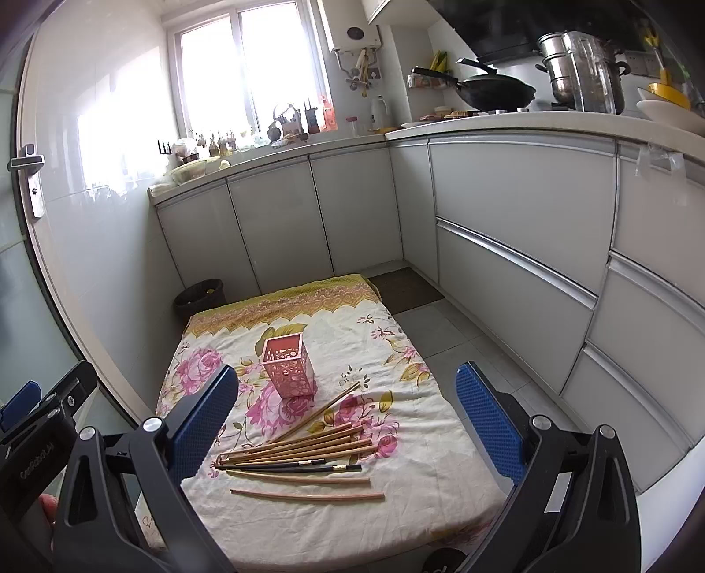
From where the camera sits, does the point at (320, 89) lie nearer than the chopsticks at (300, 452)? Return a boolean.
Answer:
False
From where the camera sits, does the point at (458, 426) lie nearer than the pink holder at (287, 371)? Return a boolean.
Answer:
True
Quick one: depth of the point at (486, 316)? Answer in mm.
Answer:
878
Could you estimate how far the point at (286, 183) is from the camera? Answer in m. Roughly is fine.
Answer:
1.20
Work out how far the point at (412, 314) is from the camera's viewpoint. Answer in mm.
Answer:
1212
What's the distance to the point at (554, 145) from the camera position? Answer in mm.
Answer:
394
